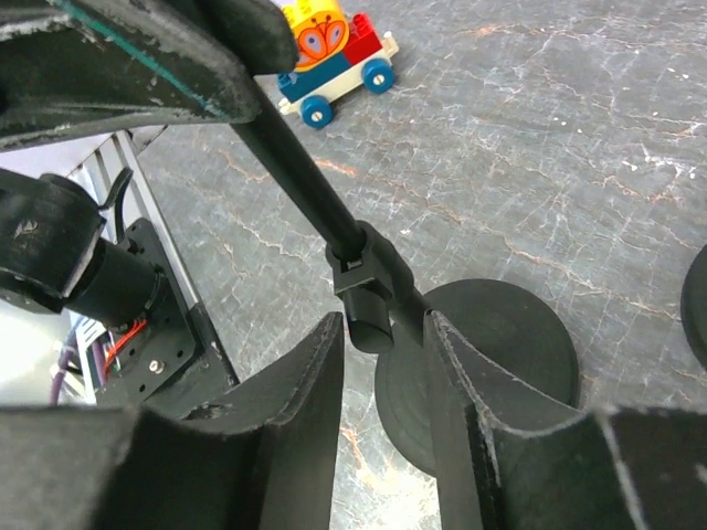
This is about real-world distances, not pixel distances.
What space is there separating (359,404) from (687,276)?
0.637ft

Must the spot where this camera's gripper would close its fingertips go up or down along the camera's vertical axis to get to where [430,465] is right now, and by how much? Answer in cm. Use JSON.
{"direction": "down", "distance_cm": 8.5}

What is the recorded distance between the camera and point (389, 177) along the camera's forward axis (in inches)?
14.60

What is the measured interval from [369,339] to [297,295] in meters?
0.219

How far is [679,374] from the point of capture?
218mm

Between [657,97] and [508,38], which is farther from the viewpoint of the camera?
[508,38]

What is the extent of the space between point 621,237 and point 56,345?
49.7 centimetres

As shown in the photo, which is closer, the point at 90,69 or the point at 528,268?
the point at 90,69

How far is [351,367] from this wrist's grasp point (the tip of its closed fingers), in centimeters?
16.8

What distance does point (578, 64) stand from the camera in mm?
333

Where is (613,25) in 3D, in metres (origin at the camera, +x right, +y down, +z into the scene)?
(0.190, -0.175, 0.333)

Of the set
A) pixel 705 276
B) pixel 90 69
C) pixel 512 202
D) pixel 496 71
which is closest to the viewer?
pixel 90 69

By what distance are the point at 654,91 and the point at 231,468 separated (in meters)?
0.346

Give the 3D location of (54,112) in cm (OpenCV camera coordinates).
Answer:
(-7.1, -3.7, 11.9)

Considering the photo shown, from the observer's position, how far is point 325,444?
0.094m

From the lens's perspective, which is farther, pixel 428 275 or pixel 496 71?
pixel 496 71

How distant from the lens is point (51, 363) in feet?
1.535

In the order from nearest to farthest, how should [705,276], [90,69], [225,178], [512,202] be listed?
[90,69]
[705,276]
[512,202]
[225,178]

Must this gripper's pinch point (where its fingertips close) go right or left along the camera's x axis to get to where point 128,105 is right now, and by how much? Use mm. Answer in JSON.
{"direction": "left", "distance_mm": 60}

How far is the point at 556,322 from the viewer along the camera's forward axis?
0.244m

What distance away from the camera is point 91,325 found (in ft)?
1.541

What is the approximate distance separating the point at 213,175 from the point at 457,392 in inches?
17.72

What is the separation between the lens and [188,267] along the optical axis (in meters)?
0.439

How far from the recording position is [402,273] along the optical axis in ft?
0.545

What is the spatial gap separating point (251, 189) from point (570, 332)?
0.308 m

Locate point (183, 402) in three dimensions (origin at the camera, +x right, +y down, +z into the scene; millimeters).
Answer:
(-125, 102, 362)

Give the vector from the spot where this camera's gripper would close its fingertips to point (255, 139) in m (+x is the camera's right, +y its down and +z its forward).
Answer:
(-0.034, -0.048, -0.029)
